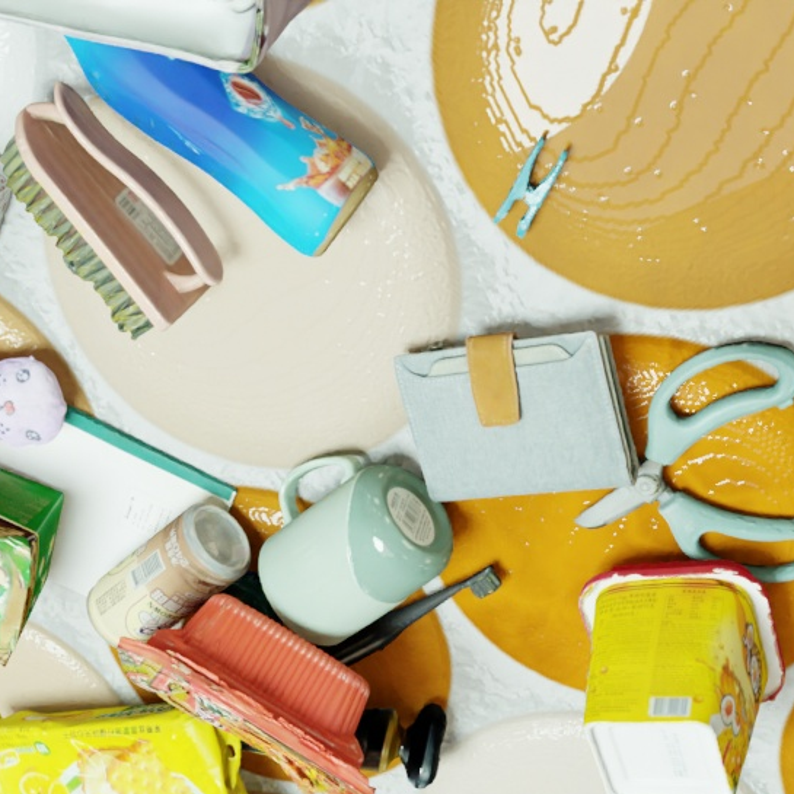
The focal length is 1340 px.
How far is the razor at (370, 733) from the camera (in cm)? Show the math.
Opposite edges: (243, 761), (444, 741)
Actual size across the line of sight ≈ 14.8 cm
Size in pixels = √((444 - 243)² + (761 - 741)²) = 202 px
Depth = focal length × actual size / size in pixels = 1340 × 14.8 / 202 = 98.2 cm
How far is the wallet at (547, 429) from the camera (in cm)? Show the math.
Opposite edges: (410, 431), (625, 406)
Actual size across the line of sight ≈ 12.7 cm
Size in pixels = √((625 - 410)² + (431 - 406)²) = 216 px
Depth = focal length × actual size / size in pixels = 1340 × 12.7 / 216 = 78.8 cm
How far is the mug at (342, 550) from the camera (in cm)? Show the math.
Opposite edges: (263, 594), (425, 485)
Actual size across the line of sight ≈ 12.5 cm
Size in pixels = √((425 - 263)² + (594 - 485)²) = 195 px
Depth = focal length × actual size / size in pixels = 1340 × 12.5 / 195 = 85.9 cm
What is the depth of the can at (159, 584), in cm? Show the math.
Opposite edges: (97, 631), (240, 525)
Actual size across the line of sight ≈ 12.2 cm
Size in pixels = √((240 - 97)² + (631 - 525)²) = 178 px
Depth = focal length × actual size / size in pixels = 1340 × 12.2 / 178 = 91.8 cm
